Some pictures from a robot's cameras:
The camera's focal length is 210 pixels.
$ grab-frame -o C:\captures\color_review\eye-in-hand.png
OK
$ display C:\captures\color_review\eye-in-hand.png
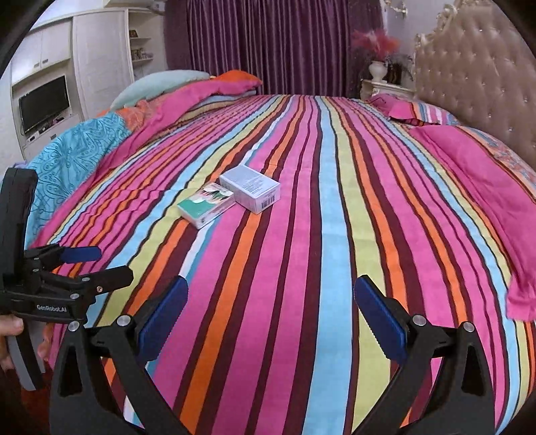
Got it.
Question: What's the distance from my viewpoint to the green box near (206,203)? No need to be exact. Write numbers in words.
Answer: ten inches

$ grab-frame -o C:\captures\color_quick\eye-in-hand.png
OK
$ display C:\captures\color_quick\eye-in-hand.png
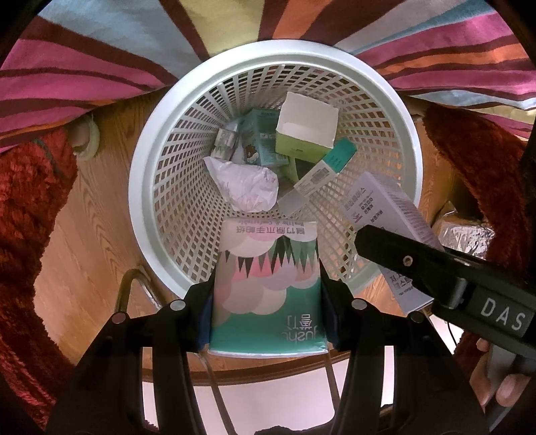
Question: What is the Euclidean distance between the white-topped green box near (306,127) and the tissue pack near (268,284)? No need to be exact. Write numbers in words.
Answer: six inches

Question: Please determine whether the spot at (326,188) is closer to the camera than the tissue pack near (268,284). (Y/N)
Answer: N

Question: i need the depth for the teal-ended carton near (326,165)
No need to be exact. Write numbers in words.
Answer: eight inches

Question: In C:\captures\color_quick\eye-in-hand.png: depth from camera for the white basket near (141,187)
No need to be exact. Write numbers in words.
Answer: four inches

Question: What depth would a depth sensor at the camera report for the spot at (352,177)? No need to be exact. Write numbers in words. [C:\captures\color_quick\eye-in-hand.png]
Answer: nine inches

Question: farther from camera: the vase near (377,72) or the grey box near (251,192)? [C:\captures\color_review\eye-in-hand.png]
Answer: the vase

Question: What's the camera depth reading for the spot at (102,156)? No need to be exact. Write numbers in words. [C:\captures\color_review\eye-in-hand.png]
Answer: sixteen inches

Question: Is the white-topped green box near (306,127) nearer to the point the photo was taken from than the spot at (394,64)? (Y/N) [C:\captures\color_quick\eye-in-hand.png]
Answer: N

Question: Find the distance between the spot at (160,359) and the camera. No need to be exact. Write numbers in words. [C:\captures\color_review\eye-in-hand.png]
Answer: five inches

